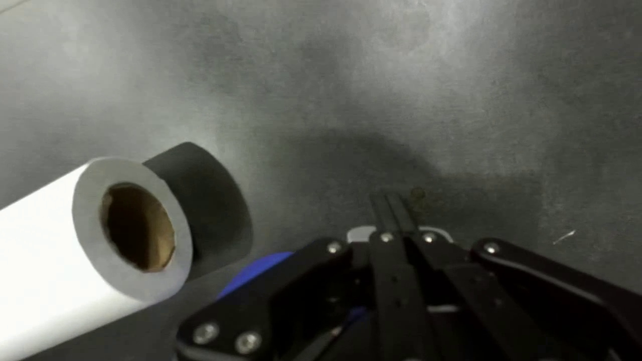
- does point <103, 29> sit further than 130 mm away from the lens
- Yep.
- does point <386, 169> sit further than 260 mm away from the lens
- Nope.
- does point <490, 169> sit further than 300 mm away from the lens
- Nope.
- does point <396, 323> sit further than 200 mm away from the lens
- Nope.
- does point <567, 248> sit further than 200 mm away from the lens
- Nope.
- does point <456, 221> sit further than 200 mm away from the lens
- Nope.
